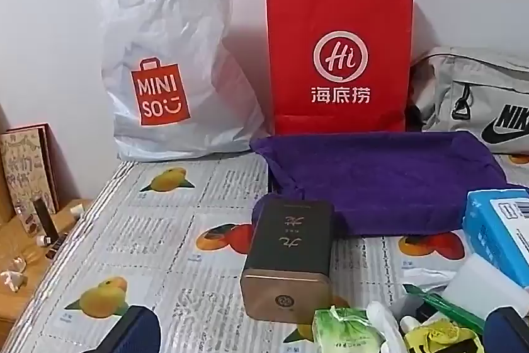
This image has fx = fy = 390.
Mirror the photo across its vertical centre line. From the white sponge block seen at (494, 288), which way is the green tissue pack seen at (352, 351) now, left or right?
Right
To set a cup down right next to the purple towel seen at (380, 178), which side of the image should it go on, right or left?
Right
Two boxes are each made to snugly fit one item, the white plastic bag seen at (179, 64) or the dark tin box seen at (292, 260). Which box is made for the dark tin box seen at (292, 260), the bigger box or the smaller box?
The smaller box
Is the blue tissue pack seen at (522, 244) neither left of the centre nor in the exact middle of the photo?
Yes
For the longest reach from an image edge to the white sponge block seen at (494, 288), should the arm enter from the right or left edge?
Left
